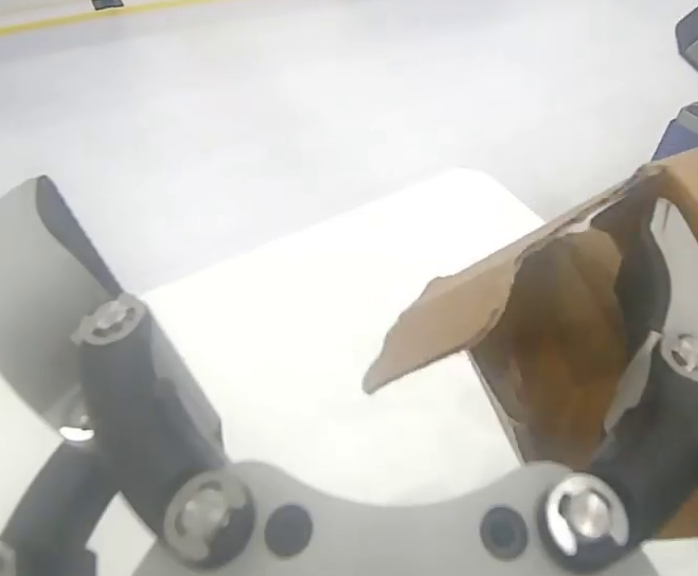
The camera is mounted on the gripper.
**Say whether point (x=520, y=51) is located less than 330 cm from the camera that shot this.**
yes

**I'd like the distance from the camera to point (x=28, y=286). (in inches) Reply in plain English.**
The camera sees point (x=28, y=286) at a depth of 3.1 in.

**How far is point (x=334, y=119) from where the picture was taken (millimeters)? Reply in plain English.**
Point (x=334, y=119) appears at a camera distance of 1978 mm.

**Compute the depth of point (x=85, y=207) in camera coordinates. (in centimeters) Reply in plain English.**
Point (x=85, y=207) lies at roughly 167.7 cm from the camera.

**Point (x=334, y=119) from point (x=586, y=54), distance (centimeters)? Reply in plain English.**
As the crow flies, point (x=334, y=119) to point (x=586, y=54) is 145.9 cm.

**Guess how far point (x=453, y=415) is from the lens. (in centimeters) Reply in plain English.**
Point (x=453, y=415) lies at roughly 51.6 cm from the camera.

